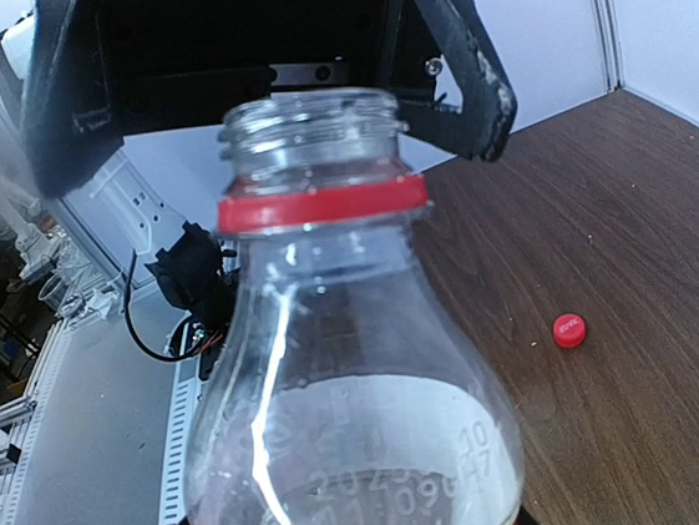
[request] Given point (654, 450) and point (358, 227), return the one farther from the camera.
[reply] Point (654, 450)
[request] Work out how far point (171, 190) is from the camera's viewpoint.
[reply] 27 inches
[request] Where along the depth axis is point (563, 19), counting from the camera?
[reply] 23 inches
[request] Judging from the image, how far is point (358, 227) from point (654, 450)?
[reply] 13 inches
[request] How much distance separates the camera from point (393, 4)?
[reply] 4 inches
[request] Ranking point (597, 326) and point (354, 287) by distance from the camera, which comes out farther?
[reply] Point (597, 326)
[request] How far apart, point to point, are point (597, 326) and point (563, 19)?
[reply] 22 inches
